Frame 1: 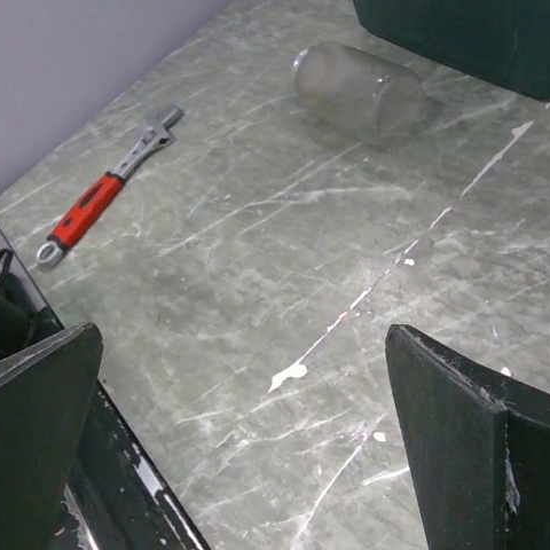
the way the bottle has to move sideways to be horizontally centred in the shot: left.
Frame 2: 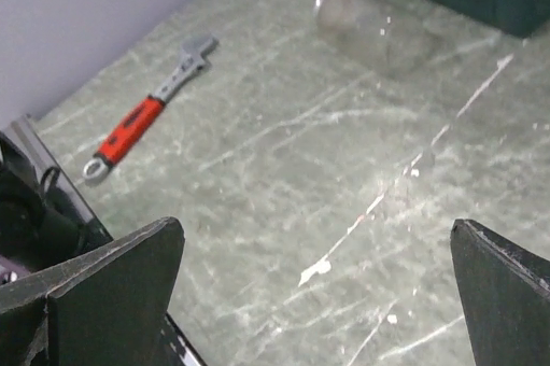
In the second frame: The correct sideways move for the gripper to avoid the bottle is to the left.
